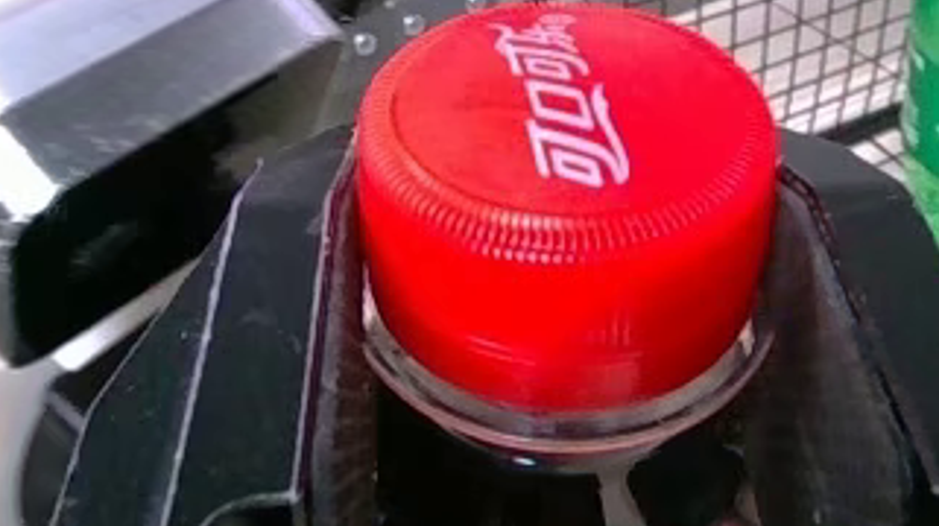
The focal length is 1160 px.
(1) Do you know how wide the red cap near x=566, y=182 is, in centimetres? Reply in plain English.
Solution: The red cap near x=566, y=182: about 2.7 cm.
